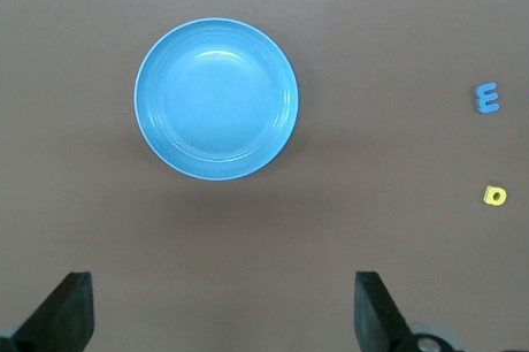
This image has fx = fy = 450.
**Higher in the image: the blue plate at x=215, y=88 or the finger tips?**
The blue plate at x=215, y=88 is higher in the image.

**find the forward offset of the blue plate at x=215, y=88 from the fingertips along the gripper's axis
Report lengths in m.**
The blue plate at x=215, y=88 is 0.396 meters ahead.

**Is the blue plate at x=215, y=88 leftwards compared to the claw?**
Yes.

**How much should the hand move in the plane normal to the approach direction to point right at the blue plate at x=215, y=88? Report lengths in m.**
It's 0.037 meters left and 0.059 meters up in the gripper's frame.

